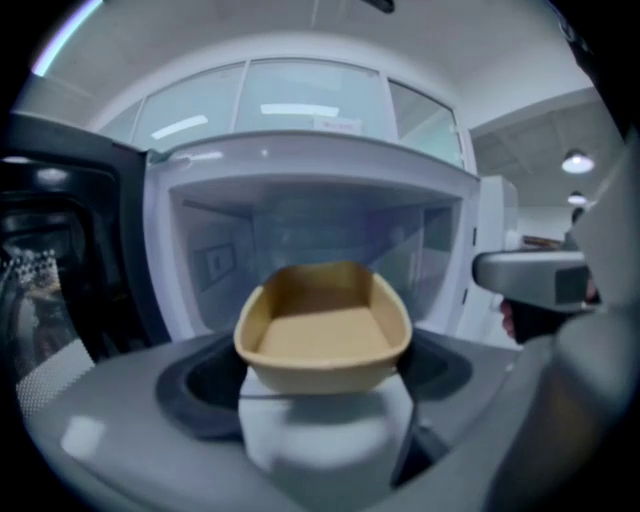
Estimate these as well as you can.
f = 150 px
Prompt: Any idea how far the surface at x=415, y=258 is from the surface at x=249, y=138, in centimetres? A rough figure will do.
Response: I get 24 cm.

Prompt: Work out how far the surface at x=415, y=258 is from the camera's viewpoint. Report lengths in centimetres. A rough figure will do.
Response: I'd say 21 cm.

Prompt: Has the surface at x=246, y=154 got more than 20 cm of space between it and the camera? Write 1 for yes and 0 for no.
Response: 0

